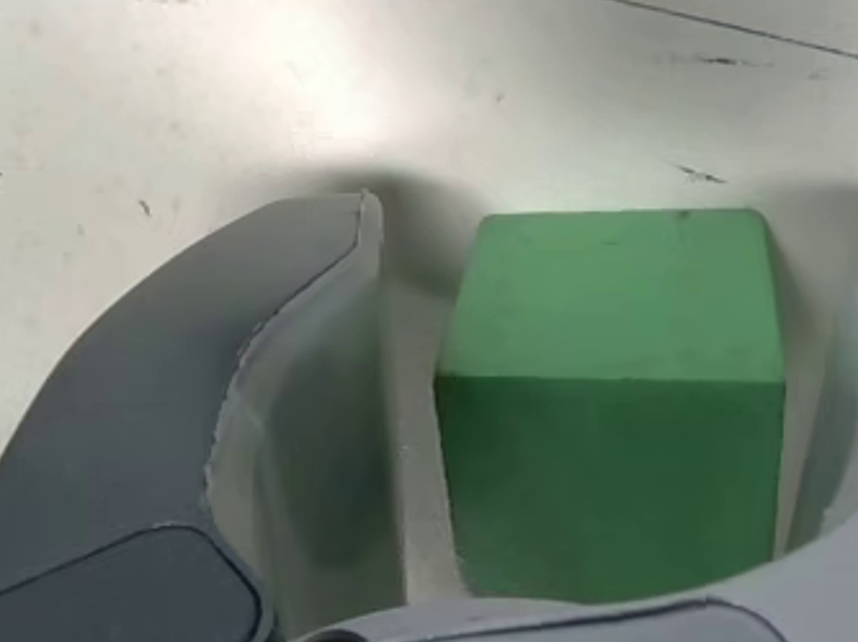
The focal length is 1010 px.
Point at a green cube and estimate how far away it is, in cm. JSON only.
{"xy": [609, 388], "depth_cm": 11.7}
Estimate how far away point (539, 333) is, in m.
0.125
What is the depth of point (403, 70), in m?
0.143
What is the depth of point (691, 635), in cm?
5.9
